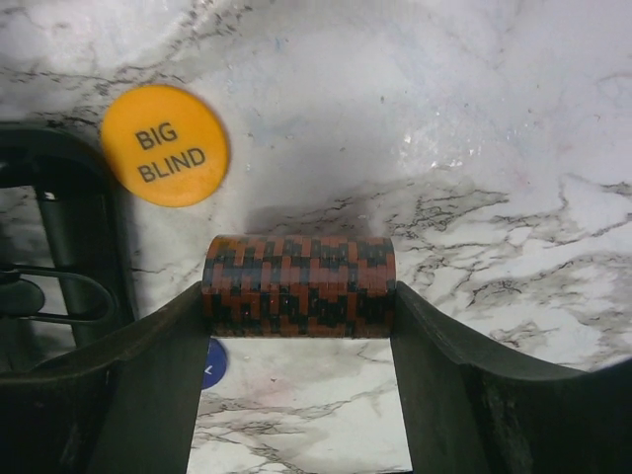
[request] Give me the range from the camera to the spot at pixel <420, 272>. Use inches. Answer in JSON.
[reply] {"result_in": 7.3}
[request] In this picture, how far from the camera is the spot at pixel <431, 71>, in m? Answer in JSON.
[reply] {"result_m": 0.141}
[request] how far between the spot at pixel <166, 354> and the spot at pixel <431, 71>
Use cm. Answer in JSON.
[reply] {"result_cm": 12.8}
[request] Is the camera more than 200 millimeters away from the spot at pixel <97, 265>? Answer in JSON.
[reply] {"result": false}
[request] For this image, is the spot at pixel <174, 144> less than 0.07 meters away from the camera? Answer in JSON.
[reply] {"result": false}
